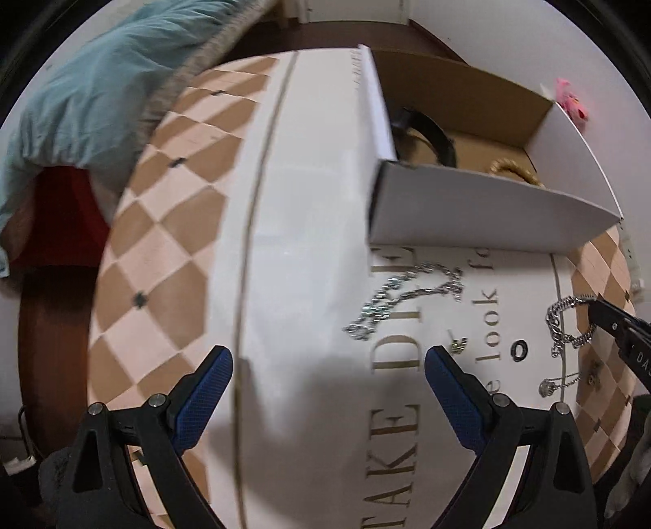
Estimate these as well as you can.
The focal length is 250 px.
| lens-to-point at (269, 236) distance | 5.8 in |
| the point at (508, 127) depth | 5.9 in |
| farther object (the point at (199, 463) | the point at (142, 242)) | the point at (142, 242) |
